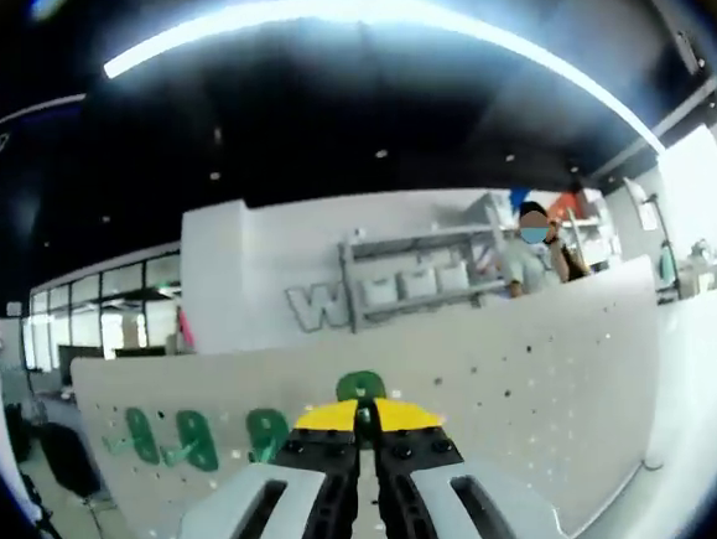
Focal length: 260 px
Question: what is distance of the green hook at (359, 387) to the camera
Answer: about 0.12 metres

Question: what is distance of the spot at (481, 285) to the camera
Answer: about 2.19 metres

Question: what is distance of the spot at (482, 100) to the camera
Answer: about 1.87 metres

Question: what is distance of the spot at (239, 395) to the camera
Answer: about 0.13 metres

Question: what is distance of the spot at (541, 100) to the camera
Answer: about 1.80 metres

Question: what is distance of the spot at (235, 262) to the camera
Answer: about 2.35 metres

